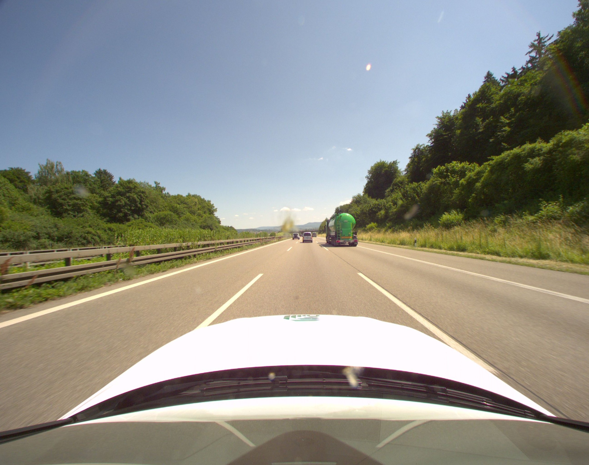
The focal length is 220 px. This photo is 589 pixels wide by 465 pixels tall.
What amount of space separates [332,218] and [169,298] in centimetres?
2511

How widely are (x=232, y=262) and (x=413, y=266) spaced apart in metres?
9.09

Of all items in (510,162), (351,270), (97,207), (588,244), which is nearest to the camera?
(351,270)

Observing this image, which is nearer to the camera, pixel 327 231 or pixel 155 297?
pixel 155 297

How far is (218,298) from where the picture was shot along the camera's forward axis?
5286mm

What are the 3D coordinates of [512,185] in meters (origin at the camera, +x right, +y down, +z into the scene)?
(17.08, -3.64, 17.62)

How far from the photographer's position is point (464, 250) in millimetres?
15934

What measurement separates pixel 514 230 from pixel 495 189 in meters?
7.95

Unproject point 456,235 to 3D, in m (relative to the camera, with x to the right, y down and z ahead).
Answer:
(13.32, 0.37, 18.58)

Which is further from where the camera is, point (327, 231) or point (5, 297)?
point (327, 231)

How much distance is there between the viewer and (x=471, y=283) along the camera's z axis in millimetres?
6304

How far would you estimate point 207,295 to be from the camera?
5.52 meters

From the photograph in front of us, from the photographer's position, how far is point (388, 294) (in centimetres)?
531

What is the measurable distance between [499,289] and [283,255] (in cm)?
1178

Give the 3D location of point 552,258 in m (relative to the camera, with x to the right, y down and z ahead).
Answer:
(11.83, 1.27, 10.28)

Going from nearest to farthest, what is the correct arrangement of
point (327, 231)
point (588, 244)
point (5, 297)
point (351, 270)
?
point (5, 297) → point (351, 270) → point (588, 244) → point (327, 231)

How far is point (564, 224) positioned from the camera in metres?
12.1

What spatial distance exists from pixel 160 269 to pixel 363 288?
8.30m

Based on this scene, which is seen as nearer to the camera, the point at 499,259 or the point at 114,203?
the point at 499,259

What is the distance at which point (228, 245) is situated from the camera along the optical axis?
61.8ft

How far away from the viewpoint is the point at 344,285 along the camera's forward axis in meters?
6.46

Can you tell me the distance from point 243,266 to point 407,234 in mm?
21750

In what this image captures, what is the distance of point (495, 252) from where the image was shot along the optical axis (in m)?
13.3
